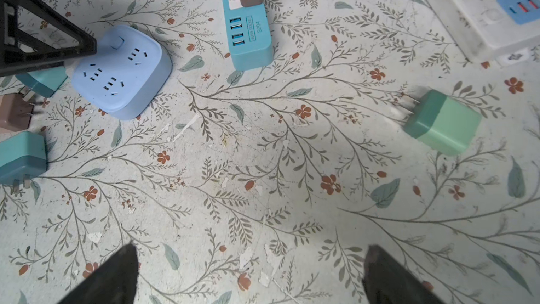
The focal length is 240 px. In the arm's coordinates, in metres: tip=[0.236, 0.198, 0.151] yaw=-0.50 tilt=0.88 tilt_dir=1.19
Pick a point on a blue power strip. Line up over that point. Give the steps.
Blue power strip: pixel (248, 34)
Where the gripper would land: (271, 242)
Error right in the picture: about -0.015 m
Error up in the picture: about 0.199 m
Picture right, in the arm's axes = (cos(yaw), sin(yaw)) = (cos(-0.50), sin(-0.50)) = (0.878, -0.479)
Picture up, in the arm's axes = (-sin(yaw), cos(yaw)) = (0.479, 0.878)
Move = error right * picture right + error up * picture up = -0.015 * (0.878, -0.479) + 0.199 * (0.479, 0.878) = (0.082, 0.182) m
New position = tip + move = (0.236, 0.198) + (0.082, 0.182) = (0.318, 0.380) m
Length of the move = sqrt(0.082^2 + 0.182^2) = 0.200 m
Lined up already (within 0.02 m)? 0.200 >= 0.02, so no
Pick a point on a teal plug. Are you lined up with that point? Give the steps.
Teal plug: pixel (19, 152)
Where the gripper would land: (271, 242)
Error right in the picture: about -0.274 m
Error up in the picture: about 0.086 m
Picture right, in the arm's axes = (cos(yaw), sin(yaw)) = (cos(-0.50), sin(-0.50)) = (0.878, -0.479)
Picture up, in the arm's axes = (-sin(yaw), cos(yaw)) = (0.479, 0.878)
Move = error right * picture right + error up * picture up = -0.274 * (0.878, -0.479) + 0.086 * (0.479, 0.878) = (-0.199, 0.207) m
New position = tip + move = (0.236, 0.198) + (-0.199, 0.207) = (0.037, 0.405) m
Length of the move = sqrt((-0.199)^2 + 0.207^2) = 0.287 m
Lined up (within 0.02 m)? 0.287 >= 0.02, so no
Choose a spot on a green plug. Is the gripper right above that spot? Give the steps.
Green plug: pixel (442, 123)
Where the gripper would land: (271, 242)
Error right in the picture: about 0.157 m
Error up in the picture: about 0.089 m
Picture right, in the arm's axes = (cos(yaw), sin(yaw)) = (cos(-0.50), sin(-0.50)) = (0.878, -0.479)
Picture up, in the arm's axes = (-sin(yaw), cos(yaw)) = (0.479, 0.878)
Move = error right * picture right + error up * picture up = 0.157 * (0.878, -0.479) + 0.089 * (0.479, 0.878) = (0.180, 0.003) m
New position = tip + move = (0.236, 0.198) + (0.180, 0.003) = (0.416, 0.201) m
Length of the move = sqrt(0.180^2 + 0.003^2) = 0.180 m
Lined up (within 0.02 m)? 0.180 >= 0.02, so no
